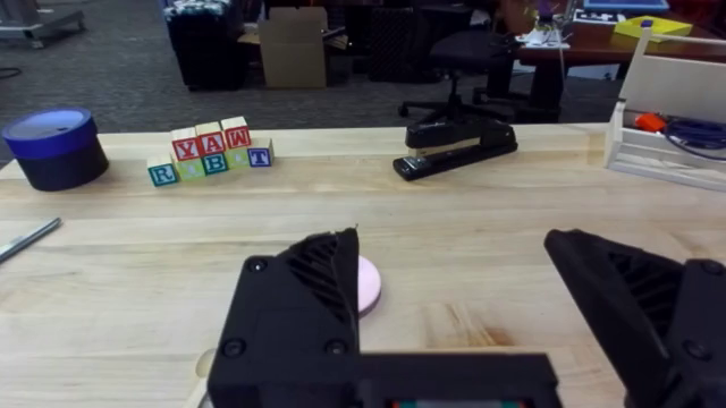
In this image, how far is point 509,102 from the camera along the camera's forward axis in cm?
256.1

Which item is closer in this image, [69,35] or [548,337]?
[548,337]

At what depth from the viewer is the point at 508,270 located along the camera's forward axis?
0.399 m

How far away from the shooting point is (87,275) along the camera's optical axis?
1.316 feet

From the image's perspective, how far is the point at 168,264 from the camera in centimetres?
41.1

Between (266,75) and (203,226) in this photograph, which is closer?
(203,226)

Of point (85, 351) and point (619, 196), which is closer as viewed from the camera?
point (85, 351)

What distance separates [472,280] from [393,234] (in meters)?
0.099

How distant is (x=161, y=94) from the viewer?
137.35 inches

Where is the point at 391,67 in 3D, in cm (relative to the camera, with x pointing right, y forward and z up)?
(26.5, 338.8, 115.5)

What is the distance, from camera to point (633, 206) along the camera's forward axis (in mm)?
479

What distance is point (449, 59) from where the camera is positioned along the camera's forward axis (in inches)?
72.41

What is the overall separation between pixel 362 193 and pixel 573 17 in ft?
4.966

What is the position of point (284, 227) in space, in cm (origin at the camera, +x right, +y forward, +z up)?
(-8.4, 45.7, -2.1)

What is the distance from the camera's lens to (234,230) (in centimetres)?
45.3

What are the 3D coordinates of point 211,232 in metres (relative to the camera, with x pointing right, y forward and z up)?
(-0.162, 0.452, -0.027)

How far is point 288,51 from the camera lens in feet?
10.875

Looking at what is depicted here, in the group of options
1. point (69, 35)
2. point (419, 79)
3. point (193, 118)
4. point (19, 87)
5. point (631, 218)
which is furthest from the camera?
point (69, 35)

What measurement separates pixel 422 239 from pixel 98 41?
5.814 metres

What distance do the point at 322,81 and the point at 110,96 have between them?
179.9 centimetres

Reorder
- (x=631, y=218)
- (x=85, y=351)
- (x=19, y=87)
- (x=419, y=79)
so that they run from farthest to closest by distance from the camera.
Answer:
1. (x=19, y=87)
2. (x=419, y=79)
3. (x=631, y=218)
4. (x=85, y=351)

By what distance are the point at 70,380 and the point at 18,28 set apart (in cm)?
593.0

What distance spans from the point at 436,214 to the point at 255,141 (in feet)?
0.870
